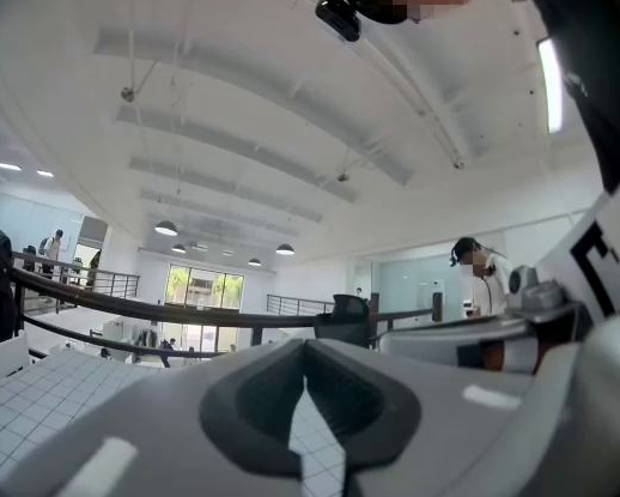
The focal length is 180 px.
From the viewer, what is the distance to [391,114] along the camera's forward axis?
84.80 inches

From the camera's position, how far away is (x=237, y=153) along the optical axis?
291.5 centimetres

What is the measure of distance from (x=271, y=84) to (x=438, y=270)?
5155 mm

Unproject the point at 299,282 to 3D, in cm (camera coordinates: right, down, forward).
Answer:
(-30.6, 103.0, 545.2)

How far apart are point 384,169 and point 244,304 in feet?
17.566

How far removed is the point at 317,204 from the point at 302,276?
86.60 inches

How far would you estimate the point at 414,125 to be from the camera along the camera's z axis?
2.229 m

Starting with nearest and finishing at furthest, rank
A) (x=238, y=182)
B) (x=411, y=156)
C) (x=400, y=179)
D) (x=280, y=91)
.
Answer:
(x=280, y=91), (x=411, y=156), (x=400, y=179), (x=238, y=182)

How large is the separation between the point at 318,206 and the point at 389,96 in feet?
10.338

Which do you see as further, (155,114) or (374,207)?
(374,207)

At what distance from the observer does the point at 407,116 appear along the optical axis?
83.85 inches

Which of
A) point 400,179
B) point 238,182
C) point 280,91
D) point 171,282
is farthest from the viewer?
point 171,282

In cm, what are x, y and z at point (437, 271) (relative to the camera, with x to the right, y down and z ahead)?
(327.4, 57.4, 412.5)

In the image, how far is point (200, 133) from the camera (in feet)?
8.369

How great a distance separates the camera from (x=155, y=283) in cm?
456.6

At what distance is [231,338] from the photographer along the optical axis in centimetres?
525.0

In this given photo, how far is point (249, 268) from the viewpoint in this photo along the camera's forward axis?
233.56 inches

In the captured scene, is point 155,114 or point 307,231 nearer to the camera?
point 155,114

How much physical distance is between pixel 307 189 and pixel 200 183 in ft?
8.241

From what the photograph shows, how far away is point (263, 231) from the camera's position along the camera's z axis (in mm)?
5709

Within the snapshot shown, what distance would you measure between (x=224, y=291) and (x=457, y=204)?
649.0 centimetres

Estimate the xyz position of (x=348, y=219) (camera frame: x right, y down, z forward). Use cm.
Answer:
(100.7, -74.2, 459.5)

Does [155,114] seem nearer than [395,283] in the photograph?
Yes
